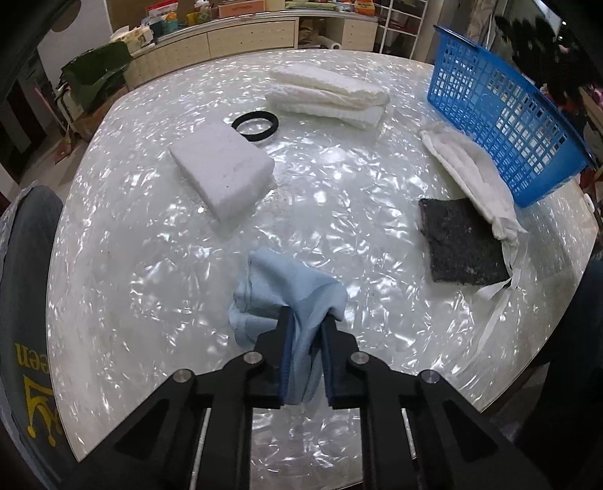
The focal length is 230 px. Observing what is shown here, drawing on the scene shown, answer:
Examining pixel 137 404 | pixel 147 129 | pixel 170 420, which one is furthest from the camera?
pixel 147 129

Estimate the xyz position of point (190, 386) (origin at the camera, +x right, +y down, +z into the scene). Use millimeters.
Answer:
(-38, 44, 60)

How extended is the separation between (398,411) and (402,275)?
0.357 feet

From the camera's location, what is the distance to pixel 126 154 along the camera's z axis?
19.0cm

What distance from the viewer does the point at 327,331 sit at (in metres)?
0.099

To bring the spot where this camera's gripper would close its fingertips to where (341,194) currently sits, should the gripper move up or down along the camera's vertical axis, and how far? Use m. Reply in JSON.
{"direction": "up", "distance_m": 0.079}

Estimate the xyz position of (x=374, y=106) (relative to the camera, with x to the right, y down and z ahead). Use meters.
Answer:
(0.067, -0.141, 0.183)

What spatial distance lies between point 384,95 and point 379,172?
8.9 centimetres

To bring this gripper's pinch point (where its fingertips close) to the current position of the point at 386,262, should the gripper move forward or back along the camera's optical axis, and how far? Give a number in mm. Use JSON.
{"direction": "forward", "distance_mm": 21}

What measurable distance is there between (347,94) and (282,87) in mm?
65

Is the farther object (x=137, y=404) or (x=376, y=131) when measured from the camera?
(x=376, y=131)

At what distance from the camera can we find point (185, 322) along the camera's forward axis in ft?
0.418

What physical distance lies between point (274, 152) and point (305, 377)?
175mm

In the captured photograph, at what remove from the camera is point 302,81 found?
7.23 inches

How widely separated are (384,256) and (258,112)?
0.185 meters

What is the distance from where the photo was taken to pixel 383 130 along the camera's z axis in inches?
8.40

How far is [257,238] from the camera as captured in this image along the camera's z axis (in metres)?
0.154

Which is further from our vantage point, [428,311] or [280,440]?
[428,311]

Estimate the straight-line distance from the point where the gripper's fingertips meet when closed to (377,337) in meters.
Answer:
0.048

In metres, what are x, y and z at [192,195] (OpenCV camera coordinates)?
(-0.090, -0.045, 0.166)

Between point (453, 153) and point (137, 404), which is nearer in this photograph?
point (137, 404)

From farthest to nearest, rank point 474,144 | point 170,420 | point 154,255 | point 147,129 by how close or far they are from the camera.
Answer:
point 147,129 → point 474,144 → point 154,255 → point 170,420

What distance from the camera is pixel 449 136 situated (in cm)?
19.0

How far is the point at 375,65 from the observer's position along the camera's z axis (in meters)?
0.313

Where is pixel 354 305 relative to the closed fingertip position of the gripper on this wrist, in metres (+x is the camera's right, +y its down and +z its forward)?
(0.031, -0.002, 0.008)

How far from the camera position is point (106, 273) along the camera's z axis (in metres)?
0.135

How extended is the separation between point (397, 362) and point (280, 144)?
19.7cm
